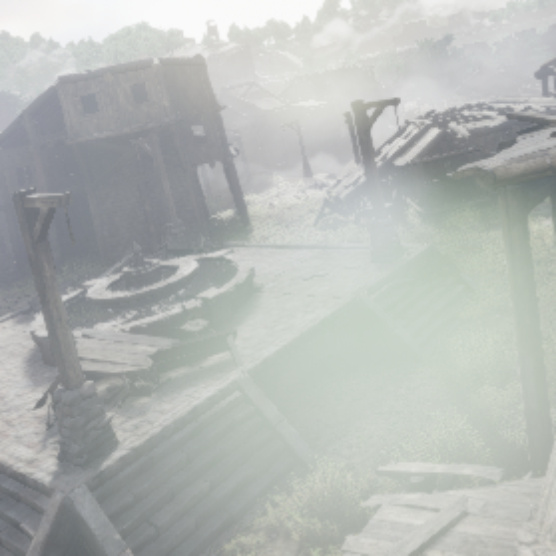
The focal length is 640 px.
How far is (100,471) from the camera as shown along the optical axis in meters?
11.7

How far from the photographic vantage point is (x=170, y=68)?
32488 mm

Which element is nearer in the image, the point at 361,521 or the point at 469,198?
the point at 361,521

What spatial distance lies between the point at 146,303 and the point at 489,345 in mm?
9056

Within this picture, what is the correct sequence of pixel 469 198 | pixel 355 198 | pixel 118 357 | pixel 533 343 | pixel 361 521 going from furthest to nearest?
pixel 355 198 > pixel 469 198 > pixel 118 357 > pixel 361 521 > pixel 533 343

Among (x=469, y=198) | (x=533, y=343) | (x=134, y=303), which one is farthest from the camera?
(x=469, y=198)

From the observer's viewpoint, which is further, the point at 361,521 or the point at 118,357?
the point at 118,357

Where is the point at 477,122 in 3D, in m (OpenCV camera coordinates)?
(9.83, -7.67, 29.79)

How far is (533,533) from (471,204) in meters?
23.8

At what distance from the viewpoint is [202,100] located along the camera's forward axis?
32.9 m

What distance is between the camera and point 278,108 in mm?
67764

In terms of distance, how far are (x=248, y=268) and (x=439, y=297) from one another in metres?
5.52

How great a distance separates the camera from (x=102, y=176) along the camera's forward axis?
32682mm

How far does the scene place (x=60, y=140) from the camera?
33.0 metres

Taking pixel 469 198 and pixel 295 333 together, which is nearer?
pixel 295 333

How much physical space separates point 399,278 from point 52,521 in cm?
1024

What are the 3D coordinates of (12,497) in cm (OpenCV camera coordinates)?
(-447, 356, 1245)

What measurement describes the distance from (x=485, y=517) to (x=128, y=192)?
92.6 feet

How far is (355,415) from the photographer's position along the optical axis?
1450cm

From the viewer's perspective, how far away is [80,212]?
38.3 metres

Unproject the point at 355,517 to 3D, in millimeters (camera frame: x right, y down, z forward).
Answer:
(1328, 3733, 11313)

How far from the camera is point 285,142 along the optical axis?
6551 cm

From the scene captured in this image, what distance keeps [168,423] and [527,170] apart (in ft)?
25.7
